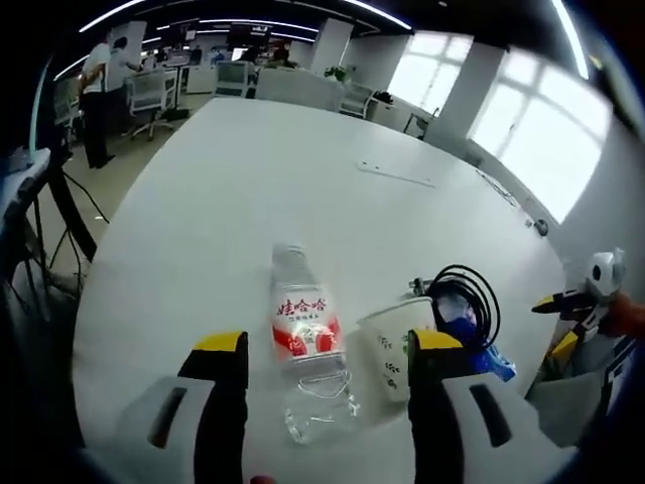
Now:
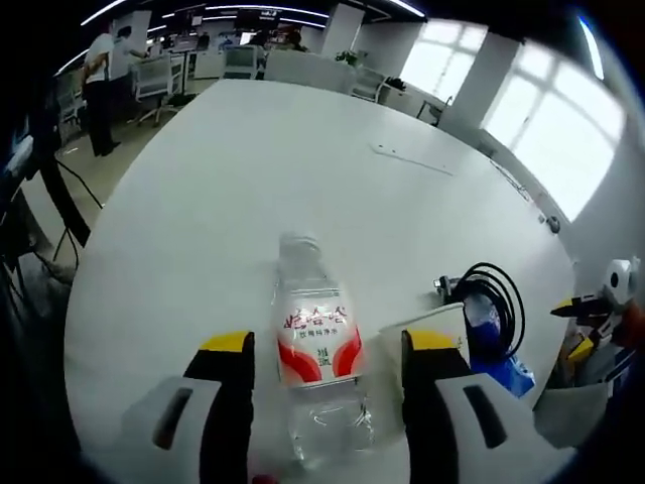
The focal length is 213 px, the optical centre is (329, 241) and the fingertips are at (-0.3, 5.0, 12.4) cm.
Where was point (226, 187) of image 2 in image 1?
[224, 203]
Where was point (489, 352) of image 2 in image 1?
[468, 345]
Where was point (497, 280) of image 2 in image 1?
[471, 280]
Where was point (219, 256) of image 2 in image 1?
[218, 266]
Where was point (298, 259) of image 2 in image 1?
[288, 264]
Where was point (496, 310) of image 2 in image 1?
[471, 307]
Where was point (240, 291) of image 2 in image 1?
[236, 297]
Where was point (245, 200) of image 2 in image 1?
[241, 215]
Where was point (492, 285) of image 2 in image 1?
[466, 285]
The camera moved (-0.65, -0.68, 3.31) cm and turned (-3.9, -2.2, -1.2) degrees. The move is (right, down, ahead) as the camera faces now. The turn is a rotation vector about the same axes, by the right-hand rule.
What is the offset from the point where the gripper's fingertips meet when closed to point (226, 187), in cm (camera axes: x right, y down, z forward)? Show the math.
Same point in image 1: (224, 203)
Lens distortion: too large to triangulate
Estimated depth ≈ 22.7 cm
Right of the camera ≈ -12.3 cm
Down from the camera ≈ -6.4 cm
Offset = (right, down, depth) − fingertips = (-12.3, -6.4, 22.7) − (-0.3, 5.0, 12.4) = (-12.0, -11.4, 10.3) cm
Between the fingers? no
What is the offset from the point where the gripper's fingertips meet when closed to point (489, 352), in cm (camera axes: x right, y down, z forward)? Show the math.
Same point in image 1: (468, 345)
Lens distortion: too large to triangulate
Estimated depth ≈ 14.4 cm
Right of the camera ≈ 15.9 cm
Down from the camera ≈ 11.0 cm
Offset = (right, down, depth) − fingertips = (15.9, 11.0, 14.4) − (-0.3, 5.0, 12.4) = (16.2, 6.0, 2.0) cm
Between the fingers? no
